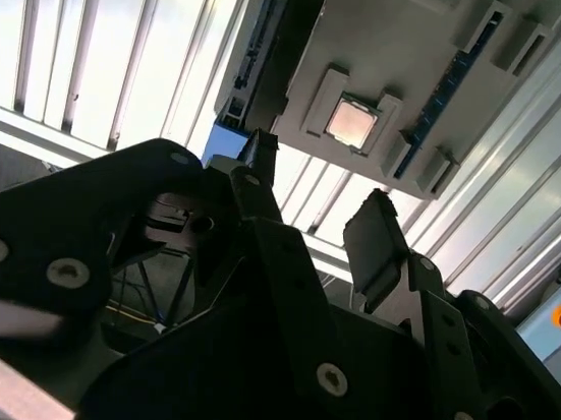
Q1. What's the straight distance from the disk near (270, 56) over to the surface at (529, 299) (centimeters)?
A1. 41.5 cm

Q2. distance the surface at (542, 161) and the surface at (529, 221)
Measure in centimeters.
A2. 6.4 cm

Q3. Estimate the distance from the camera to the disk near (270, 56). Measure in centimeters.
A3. 16.4 cm

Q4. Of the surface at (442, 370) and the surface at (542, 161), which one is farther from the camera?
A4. The surface at (542, 161)

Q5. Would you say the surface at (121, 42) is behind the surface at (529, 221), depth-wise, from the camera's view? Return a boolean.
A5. False

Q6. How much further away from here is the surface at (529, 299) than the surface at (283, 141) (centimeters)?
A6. 8.8 cm

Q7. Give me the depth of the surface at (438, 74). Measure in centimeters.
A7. 30.2 cm

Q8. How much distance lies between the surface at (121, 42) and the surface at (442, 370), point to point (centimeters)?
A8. 32.7 cm

